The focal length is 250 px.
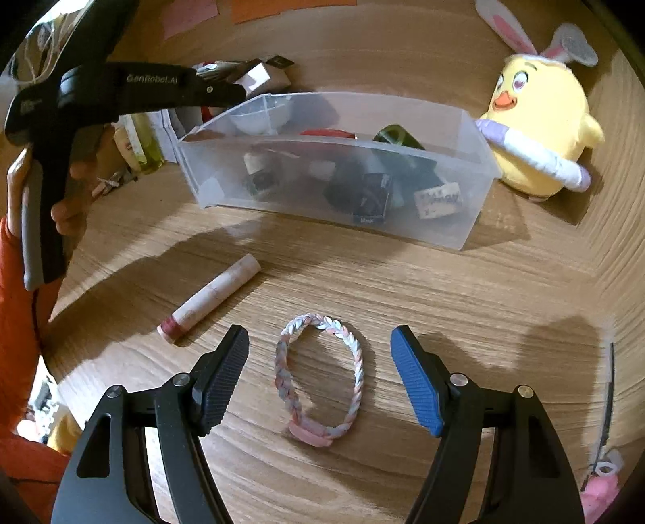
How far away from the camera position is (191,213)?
237 millimetres

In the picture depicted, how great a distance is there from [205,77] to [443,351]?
41.2cm

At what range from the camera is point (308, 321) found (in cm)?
14.0

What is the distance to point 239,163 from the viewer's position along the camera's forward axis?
180 millimetres

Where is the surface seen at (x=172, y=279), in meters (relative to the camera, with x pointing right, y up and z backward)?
(-0.119, -0.010, -0.179)

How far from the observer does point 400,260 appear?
0.17 meters

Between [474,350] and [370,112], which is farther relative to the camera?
[370,112]

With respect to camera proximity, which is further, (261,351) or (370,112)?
(370,112)

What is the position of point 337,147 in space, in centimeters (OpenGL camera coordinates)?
(1.2, 7.5, -14.2)

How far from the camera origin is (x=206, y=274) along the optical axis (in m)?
0.18

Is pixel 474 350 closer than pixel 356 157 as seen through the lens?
Yes

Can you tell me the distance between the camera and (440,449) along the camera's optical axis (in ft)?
0.15

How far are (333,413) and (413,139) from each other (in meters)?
0.23

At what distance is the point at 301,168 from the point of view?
0.544 feet

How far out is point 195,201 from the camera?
0.25 m

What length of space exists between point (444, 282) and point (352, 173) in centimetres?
9.6

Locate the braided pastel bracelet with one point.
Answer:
[318,372]

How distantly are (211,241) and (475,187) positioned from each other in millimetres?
207
